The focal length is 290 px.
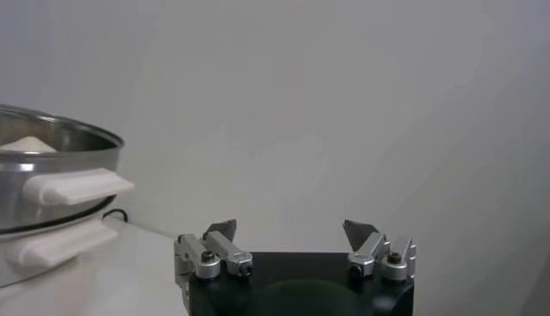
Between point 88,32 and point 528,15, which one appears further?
point 88,32

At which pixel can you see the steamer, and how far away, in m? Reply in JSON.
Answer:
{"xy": [60, 162], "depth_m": 0.257}

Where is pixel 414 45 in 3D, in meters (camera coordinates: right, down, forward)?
(0.236, -0.201, 0.489)

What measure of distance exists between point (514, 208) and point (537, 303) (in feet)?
0.59

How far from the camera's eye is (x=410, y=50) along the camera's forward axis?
0.49 meters

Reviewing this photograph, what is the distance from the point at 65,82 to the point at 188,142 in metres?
0.33

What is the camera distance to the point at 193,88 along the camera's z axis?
59.3cm

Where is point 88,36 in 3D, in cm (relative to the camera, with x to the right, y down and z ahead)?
(-41.9, -27.6, 62.5)

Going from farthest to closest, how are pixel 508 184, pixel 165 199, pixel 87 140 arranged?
pixel 165 199 > pixel 508 184 > pixel 87 140

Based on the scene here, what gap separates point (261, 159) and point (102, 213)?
0.30m

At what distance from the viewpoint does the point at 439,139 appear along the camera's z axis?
19.65 inches

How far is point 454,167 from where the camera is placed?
501 mm

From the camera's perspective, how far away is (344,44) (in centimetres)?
51.2

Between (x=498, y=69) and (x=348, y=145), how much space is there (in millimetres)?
272

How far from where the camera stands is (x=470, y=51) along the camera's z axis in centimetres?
47.3

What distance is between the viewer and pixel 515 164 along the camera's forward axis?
0.48m

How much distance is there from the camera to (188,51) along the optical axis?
589mm
